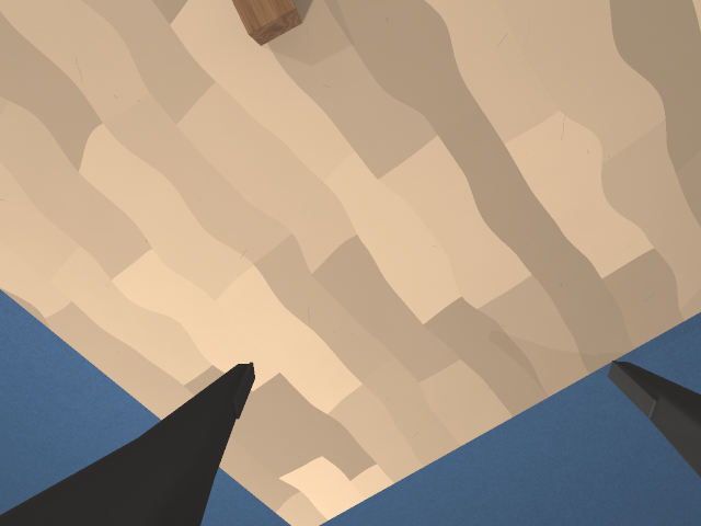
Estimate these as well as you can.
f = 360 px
In this image, point (223, 123) is behind the block near (267, 18) by roughly 3.4 cm.
The depth of point (274, 208) is 19.4 cm.
Measured in 3D, the distance from the block near (267, 18) to point (255, 111) is 4.2 cm.
The estimated distance from point (599, 252) to point (223, 123) is 21.3 cm.
